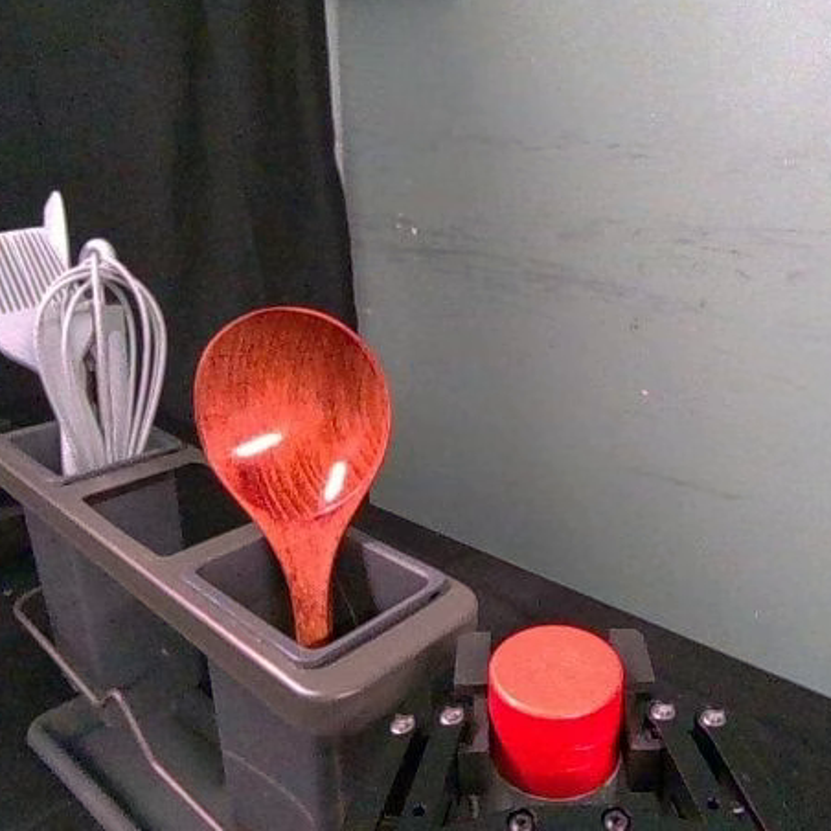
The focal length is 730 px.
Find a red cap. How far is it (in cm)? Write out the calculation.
Pixel: (554, 699)
Opposite edges: (489, 713), (624, 713)
Size in the image = 624 - 489 = 135 px
True size ~ 2.5 cm
Depth = focal length * true size / size in the image = 730 * 2.5 / 135 = 13.5 cm
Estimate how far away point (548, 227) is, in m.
0.770
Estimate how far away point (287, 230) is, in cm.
90.9
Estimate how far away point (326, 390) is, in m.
0.236
